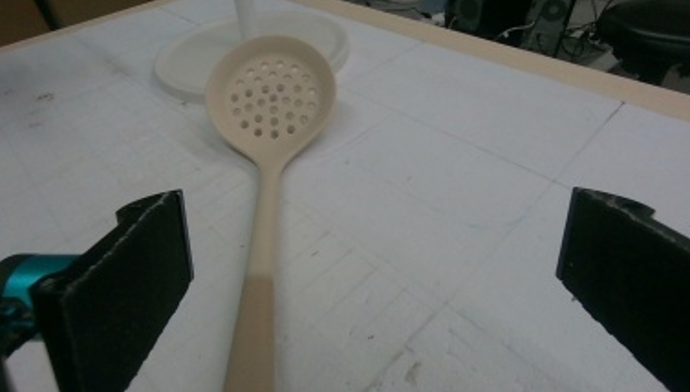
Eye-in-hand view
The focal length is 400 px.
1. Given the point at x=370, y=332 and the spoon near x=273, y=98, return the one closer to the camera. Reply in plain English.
The point at x=370, y=332 sits closer.
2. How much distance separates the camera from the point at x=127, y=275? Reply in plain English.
Close to 0.07 m.
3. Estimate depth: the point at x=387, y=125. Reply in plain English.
About 0.32 m.
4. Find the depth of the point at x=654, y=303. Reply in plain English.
The depth is 0.07 m.
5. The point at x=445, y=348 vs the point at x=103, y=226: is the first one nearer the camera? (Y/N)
Y.
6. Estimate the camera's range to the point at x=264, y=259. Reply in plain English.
Close to 0.22 m.
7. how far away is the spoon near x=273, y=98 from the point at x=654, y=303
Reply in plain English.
Straight line: 0.28 m.
